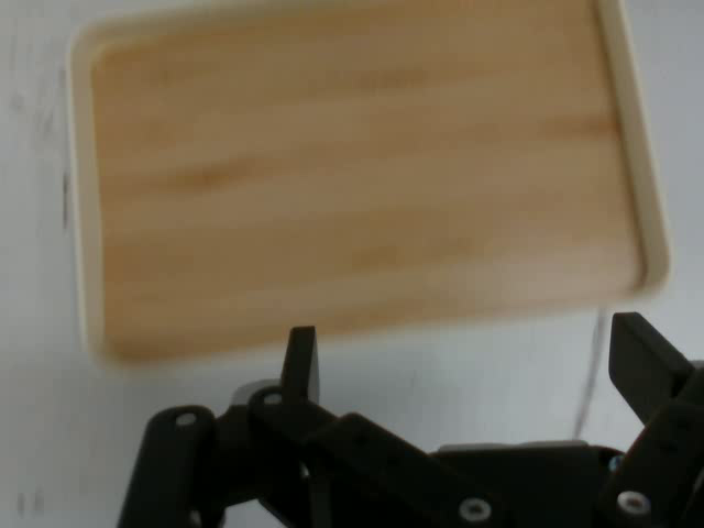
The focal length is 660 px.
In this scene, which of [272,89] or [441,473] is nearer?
[441,473]

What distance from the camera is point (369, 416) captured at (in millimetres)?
337

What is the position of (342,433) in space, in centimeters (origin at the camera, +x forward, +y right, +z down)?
(11.6, -0.2, 3.0)

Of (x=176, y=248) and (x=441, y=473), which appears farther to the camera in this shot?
(x=176, y=248)

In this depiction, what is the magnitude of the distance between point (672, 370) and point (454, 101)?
234mm

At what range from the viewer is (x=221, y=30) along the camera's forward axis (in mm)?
366

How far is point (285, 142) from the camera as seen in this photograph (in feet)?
1.17

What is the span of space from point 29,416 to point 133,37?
0.21 metres

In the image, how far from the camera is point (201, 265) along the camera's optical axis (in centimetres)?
35.0

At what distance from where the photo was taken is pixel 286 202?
352 millimetres

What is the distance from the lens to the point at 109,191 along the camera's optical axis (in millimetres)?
358

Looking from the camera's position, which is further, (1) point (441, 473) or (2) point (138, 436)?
(2) point (138, 436)

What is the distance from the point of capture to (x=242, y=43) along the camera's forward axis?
1.198ft

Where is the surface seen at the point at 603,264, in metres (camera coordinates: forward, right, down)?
(0.342, 0.128, 0.001)

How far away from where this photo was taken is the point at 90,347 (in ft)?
1.14

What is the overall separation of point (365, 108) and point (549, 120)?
9.7cm

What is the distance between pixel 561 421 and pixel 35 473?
266mm

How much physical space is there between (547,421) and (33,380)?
0.26m

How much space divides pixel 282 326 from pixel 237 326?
0.02 meters

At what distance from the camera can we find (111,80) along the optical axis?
14.45 inches

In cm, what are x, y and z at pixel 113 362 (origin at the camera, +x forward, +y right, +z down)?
(34.6, -12.3, 5.1)
